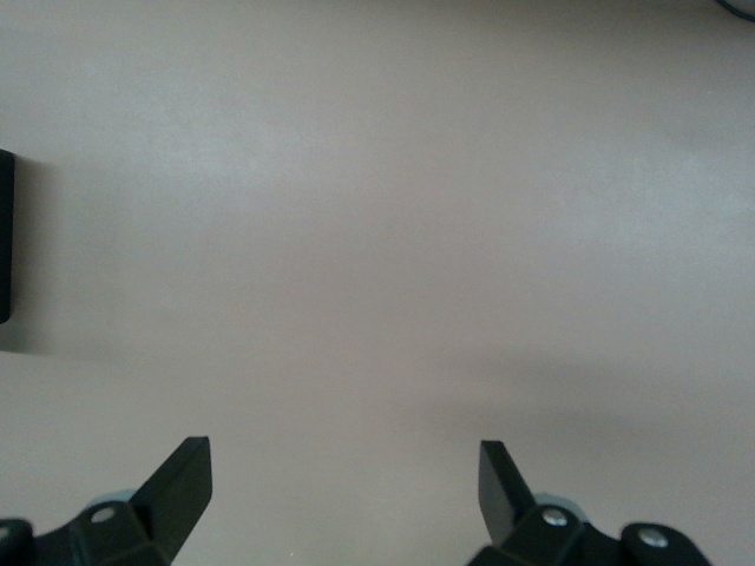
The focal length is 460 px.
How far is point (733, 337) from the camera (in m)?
0.589
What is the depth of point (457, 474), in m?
0.615
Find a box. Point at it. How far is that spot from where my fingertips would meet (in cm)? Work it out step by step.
Where the fingertips would meet: pixel (350, 451), depth ≈ 16.4 cm
Box: pixel (6, 236), depth ≈ 57.1 cm
Forward = object depth - fingertip depth = 57.1 - 16.4 = 40.7 cm
Right of the fingertips ≈ -46.1 cm
Down from the fingertips ≈ -12.1 cm
Straight-line distance = sqrt(forward^2 + right^2 + down^2) = sqrt(40.7^2 + (-46.1)^2 + (-12.1)^2) = 62.7 cm
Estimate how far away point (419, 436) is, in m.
0.609
